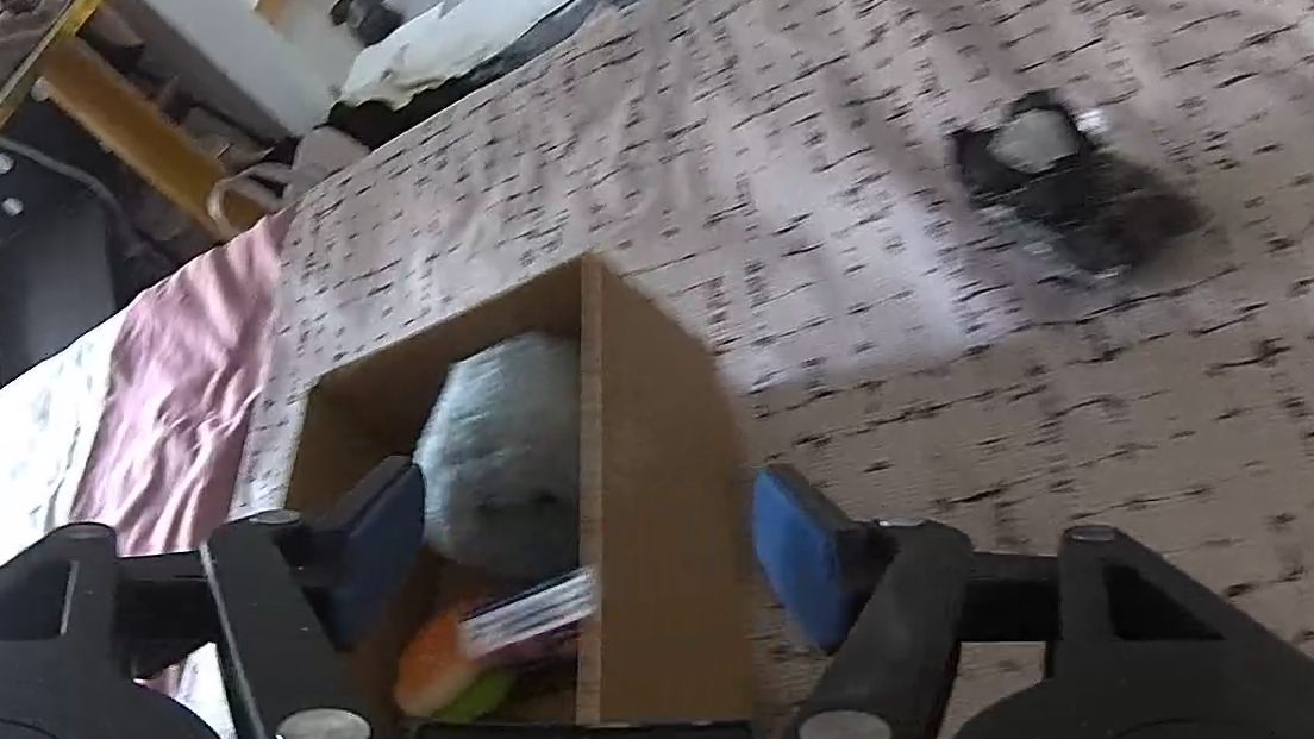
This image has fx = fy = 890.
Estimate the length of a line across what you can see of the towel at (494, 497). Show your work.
Real span ≈ 8.4 cm
Opposite edges: (493, 581), (497, 343)
Apparent span = √((497 - 493)² + (581 - 343)²) = 238 px
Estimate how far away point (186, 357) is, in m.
0.659
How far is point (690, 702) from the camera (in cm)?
21.4
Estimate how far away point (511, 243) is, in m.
0.481
